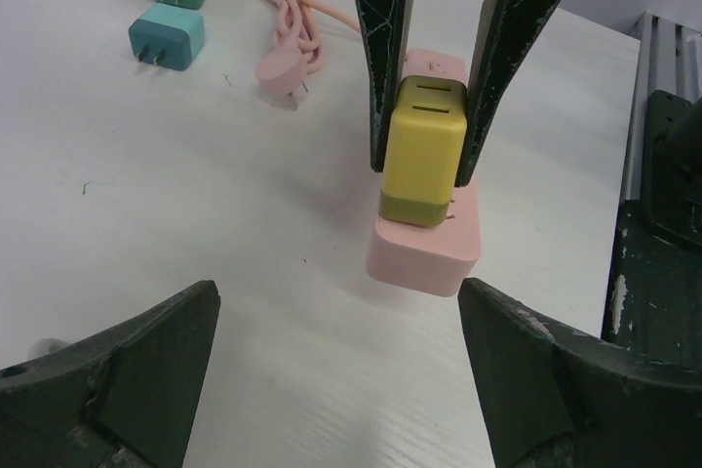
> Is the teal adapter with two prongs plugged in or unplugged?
Unplugged
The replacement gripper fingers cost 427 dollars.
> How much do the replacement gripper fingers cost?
427 dollars
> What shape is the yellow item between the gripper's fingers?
It is a rectangular block with rounded edges.
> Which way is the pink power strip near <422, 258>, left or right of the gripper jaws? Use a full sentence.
With respect to the fingers, the pink power strip near <422, 258> is located on the right.
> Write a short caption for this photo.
Robot gripper handling a yellow charger
